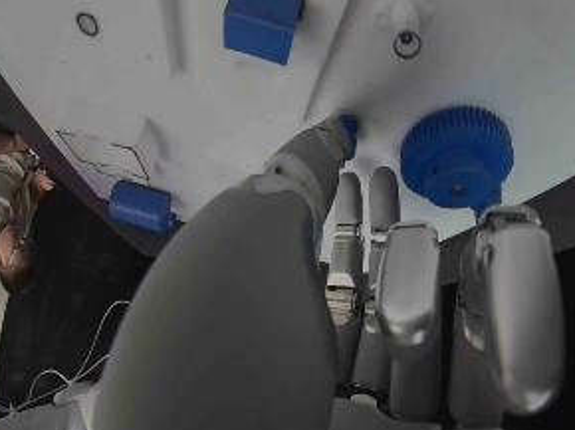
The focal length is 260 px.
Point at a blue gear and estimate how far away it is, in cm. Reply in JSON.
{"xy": [453, 155], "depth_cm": 10.1}
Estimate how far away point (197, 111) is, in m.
0.136
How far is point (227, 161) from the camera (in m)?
0.174
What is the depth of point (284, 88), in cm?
10.5
